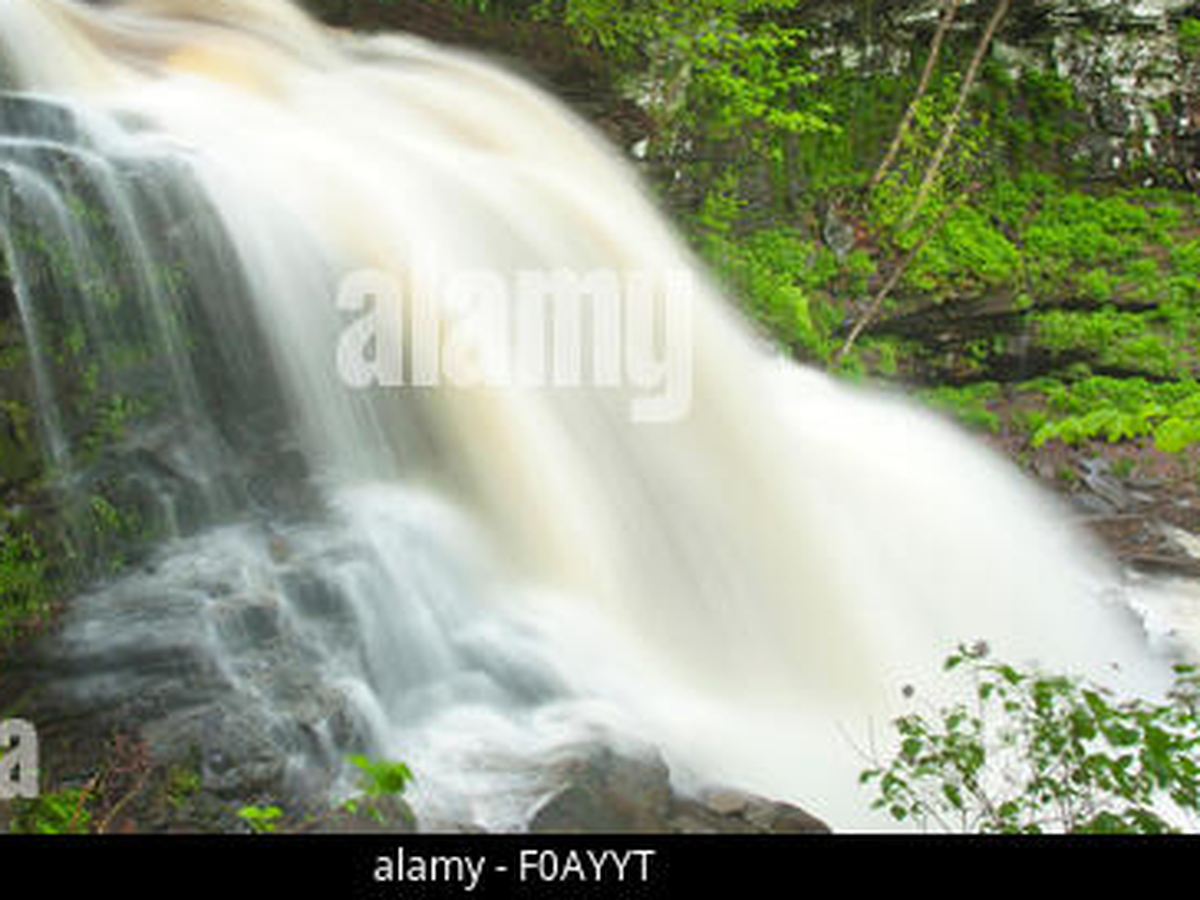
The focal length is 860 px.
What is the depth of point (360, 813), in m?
2.779
